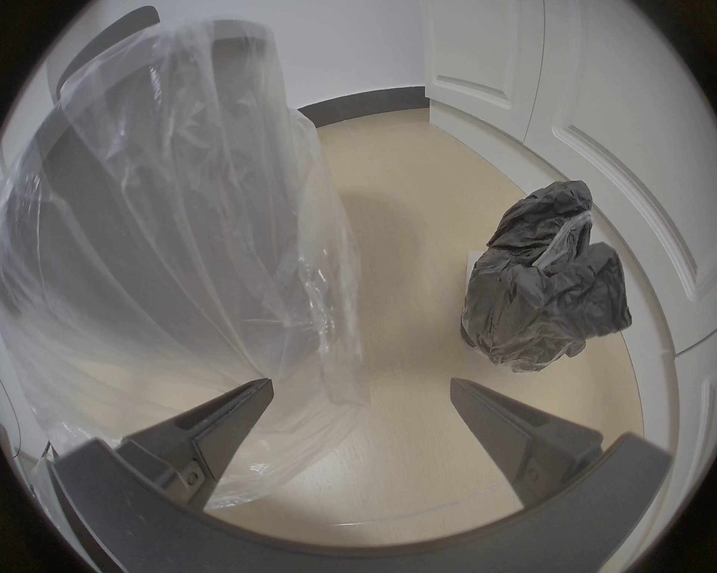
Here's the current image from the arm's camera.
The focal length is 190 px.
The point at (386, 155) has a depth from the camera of 402 millimeters.
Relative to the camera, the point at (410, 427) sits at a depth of 155 millimeters.
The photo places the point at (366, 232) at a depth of 282 millimeters.
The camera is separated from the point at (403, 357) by 189 millimeters.
